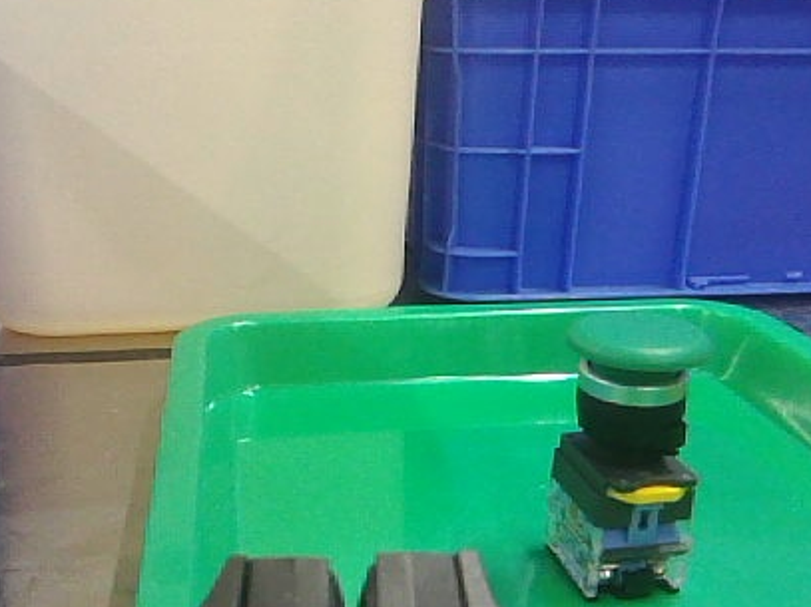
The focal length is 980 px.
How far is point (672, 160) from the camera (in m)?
0.522
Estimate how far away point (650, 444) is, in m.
0.262
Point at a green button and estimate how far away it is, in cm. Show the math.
Location: (640, 341)
Edge pixels: (568, 335), (711, 348)
Size in pixels = √((711 - 568)² + (348 - 335)²) = 144 px
Real size ≈ 3.6 cm
Distance = focal length × real size / size in pixels = 980 × 3.6 / 144 = 24.5 cm
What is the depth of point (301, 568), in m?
0.104
